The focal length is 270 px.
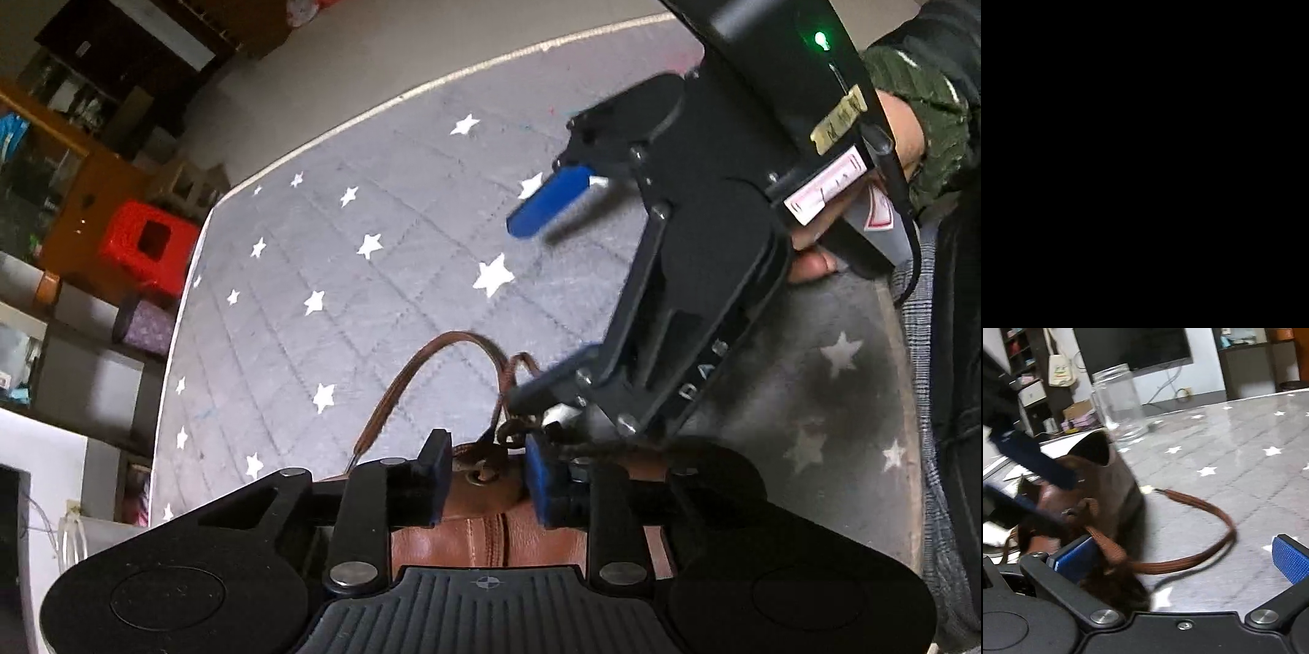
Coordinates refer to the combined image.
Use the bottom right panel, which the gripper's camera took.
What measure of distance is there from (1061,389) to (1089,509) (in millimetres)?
2813

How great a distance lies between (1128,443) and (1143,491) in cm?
20.1

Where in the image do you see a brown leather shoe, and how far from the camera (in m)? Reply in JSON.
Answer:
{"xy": [1097, 484], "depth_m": 0.209}

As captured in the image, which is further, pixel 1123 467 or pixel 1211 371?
pixel 1211 371

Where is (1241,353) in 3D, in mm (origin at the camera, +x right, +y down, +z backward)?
(759, -1125, -1909)

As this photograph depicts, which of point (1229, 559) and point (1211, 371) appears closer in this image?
point (1229, 559)

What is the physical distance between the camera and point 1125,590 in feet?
0.61

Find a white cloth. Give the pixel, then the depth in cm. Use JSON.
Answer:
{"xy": [984, 540], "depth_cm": 33.4}

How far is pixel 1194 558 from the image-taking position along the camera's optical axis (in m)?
0.20

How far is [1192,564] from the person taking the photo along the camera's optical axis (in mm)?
202

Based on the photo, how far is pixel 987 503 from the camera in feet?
0.37

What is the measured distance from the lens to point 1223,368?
1.88m

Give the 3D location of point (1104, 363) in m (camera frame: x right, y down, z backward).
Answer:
(-0.444, -1.240, -2.459)

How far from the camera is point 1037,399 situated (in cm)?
255.7

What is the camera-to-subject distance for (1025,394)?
8.358 feet

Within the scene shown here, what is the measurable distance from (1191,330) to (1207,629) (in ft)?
8.24

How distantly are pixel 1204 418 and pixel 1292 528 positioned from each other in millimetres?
349

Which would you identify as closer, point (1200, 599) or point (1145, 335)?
point (1200, 599)

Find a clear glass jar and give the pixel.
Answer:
(1119, 404)

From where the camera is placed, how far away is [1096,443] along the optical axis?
0.29m
